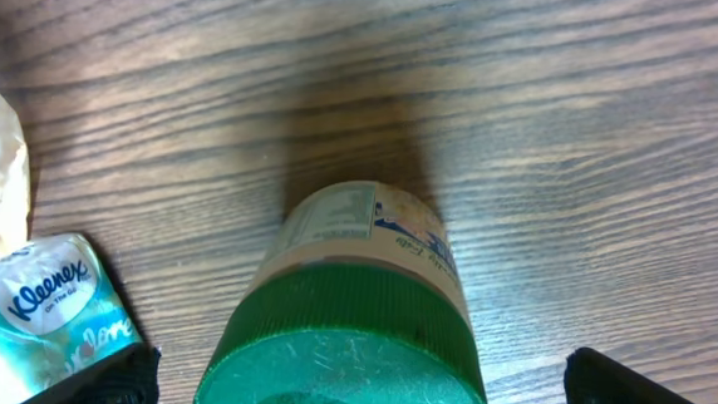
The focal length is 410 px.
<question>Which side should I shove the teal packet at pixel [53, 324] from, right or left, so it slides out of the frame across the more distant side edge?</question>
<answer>left</answer>
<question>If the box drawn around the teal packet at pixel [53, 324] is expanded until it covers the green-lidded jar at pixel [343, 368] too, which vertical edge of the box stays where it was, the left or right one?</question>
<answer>left</answer>
